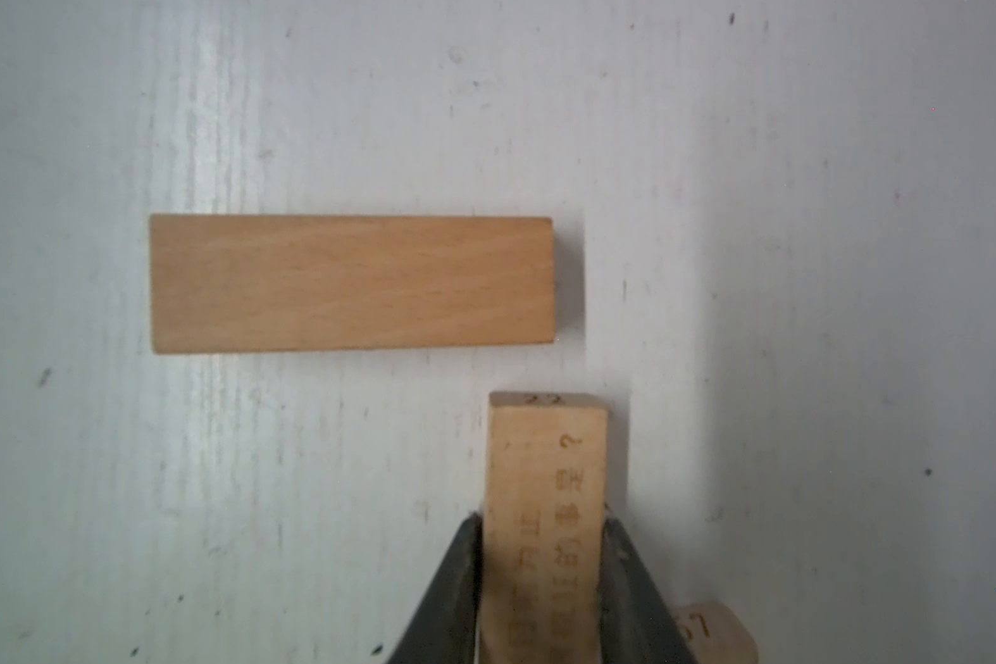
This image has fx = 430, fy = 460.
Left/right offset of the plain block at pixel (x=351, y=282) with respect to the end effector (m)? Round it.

Left 0.04 meters

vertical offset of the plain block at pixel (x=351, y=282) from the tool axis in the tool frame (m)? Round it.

Up 0.05 meters

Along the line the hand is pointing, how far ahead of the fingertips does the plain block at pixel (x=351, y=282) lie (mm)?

12 millimeters

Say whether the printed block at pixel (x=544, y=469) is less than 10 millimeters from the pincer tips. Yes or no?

No

